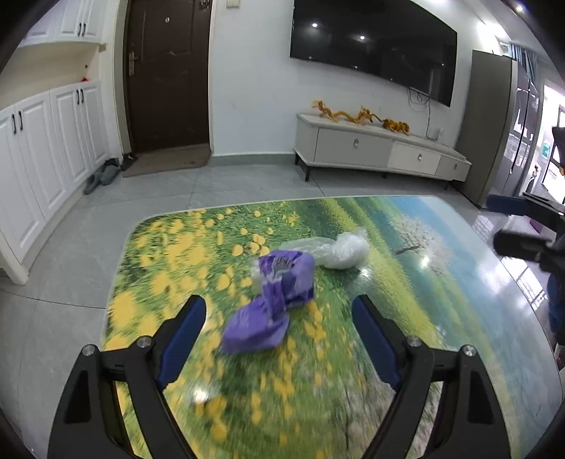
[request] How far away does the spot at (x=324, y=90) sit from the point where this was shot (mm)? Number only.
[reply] 1242
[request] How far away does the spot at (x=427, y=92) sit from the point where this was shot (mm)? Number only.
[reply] 1211
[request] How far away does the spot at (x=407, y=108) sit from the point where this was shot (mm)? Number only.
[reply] 1365
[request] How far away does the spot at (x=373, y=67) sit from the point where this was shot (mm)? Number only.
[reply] 1096
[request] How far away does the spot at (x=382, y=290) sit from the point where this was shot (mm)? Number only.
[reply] 198
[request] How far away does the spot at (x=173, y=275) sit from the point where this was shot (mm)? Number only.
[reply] 197
